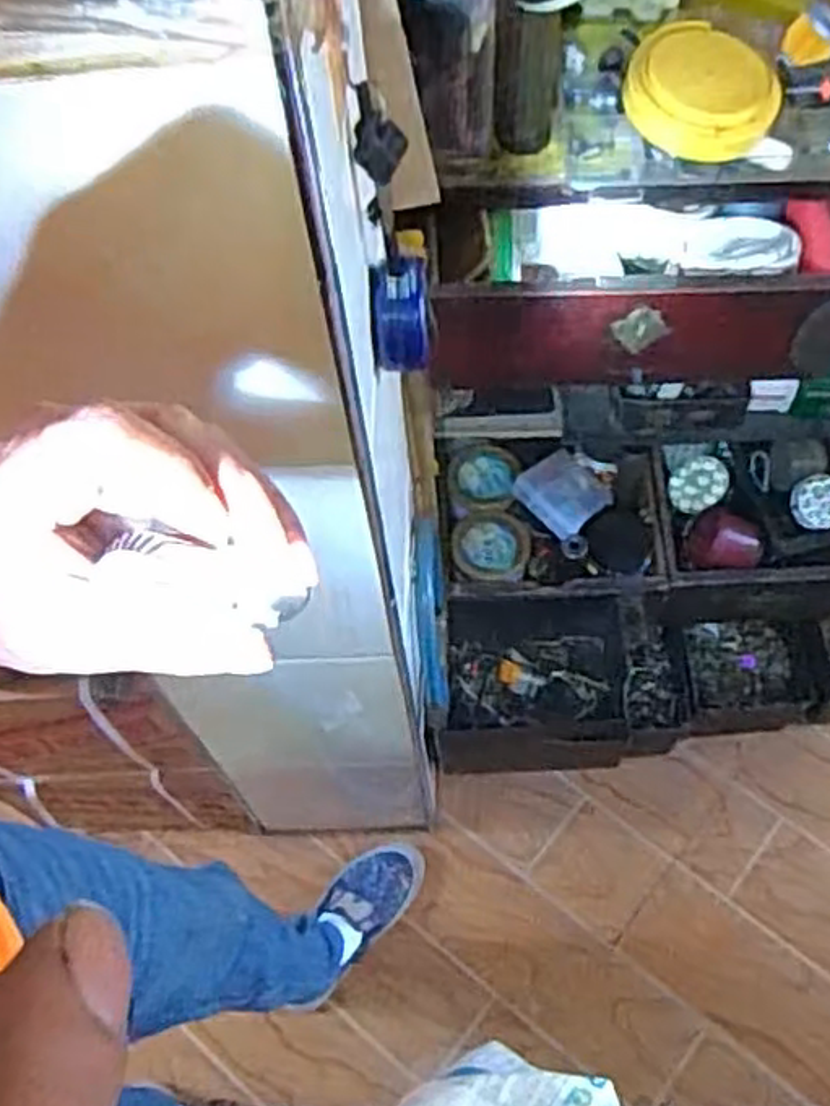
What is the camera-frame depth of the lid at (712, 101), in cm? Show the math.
Edges: (620, 92), (783, 92)
Actual size across the view ~ 13.3 cm
Apparent size = 783 - 620 = 163 px
Focal length ~ 1000 px
Depth = focal length * actual size / apparent size = 1000 * 13.3 / 163 = 81.6 cm
